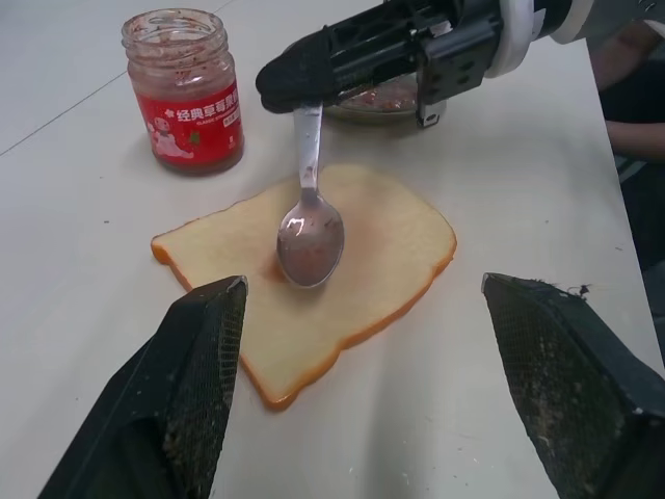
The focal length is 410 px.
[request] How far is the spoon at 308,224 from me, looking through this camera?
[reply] Its depth is about 17.1cm.
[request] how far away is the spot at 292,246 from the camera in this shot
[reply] It's about 17.0cm away.
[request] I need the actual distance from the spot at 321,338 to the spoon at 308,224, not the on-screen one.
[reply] Straight line: 4.8cm.
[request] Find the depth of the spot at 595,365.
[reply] That's 6.3cm.
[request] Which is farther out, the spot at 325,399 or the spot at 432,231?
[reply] The spot at 432,231 is the more distant one.
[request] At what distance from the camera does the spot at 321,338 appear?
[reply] Looks like 17.2cm.
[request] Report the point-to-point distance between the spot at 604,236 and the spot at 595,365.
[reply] I'd say 21.4cm.
